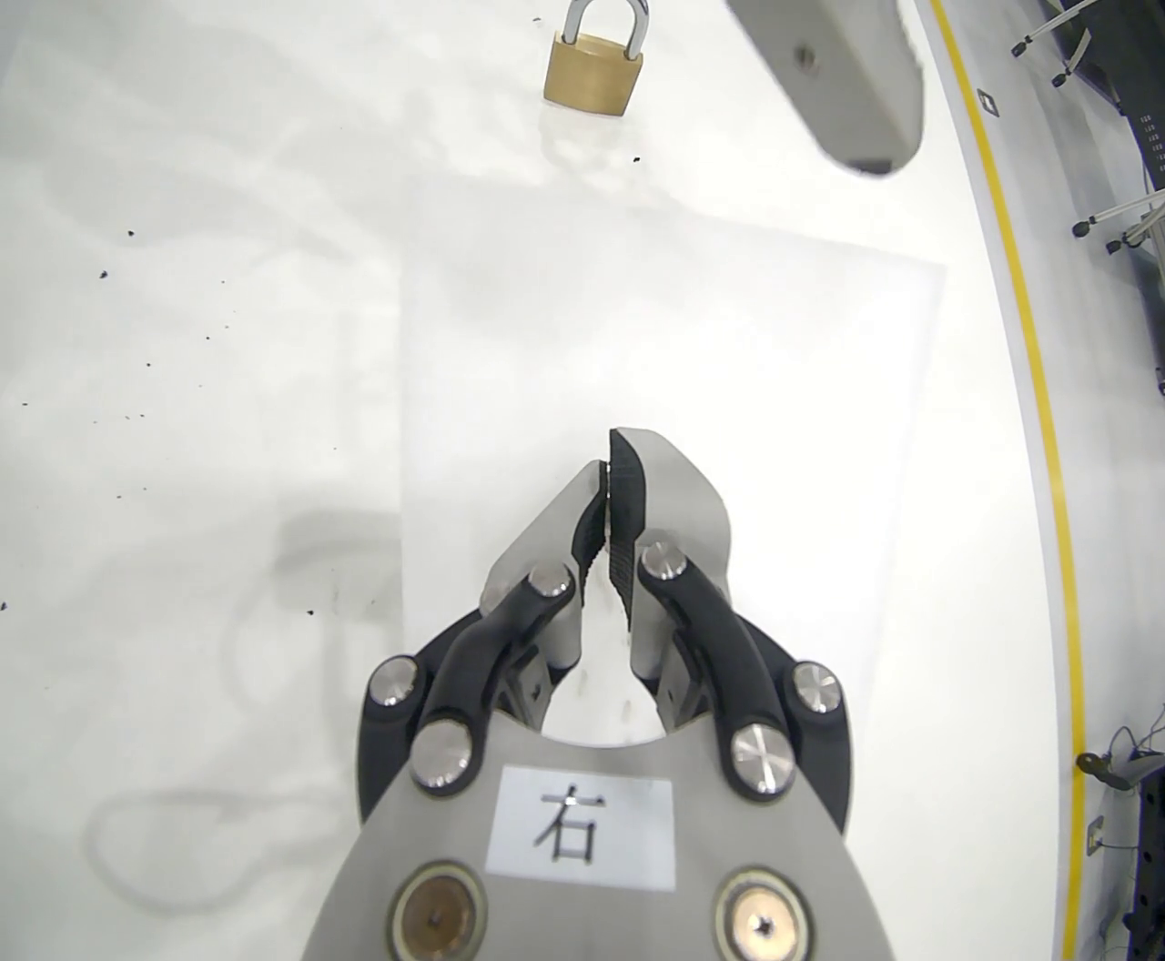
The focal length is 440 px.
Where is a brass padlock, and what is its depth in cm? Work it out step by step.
Pixel: (592, 75)
Endpoints: (553, 43), (643, 61)
Size in the image = sqrt((643 - 553)**2 + (61 - 43)**2) = 92 px
Actual size ~ 4.8 cm
Distance = focal length * actual size / size in the image = 440 * 4.8 / 92 = 23.0 cm
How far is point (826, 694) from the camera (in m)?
0.065
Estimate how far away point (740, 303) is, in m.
0.241
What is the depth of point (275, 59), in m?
0.196
